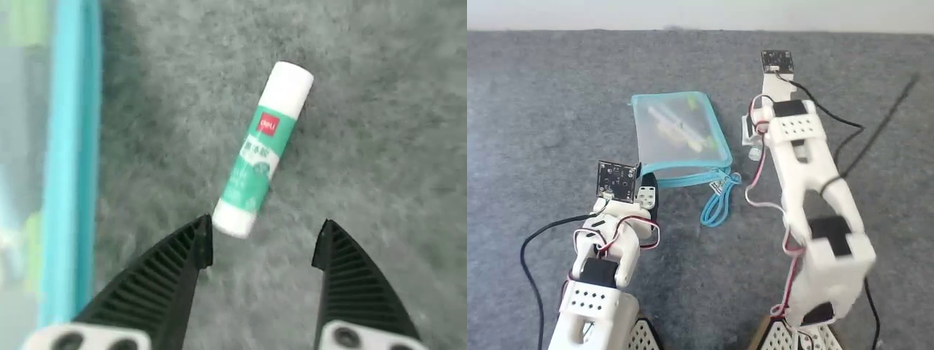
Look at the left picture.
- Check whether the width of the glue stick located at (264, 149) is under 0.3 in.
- No.
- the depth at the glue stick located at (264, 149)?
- Approximately 158 mm.
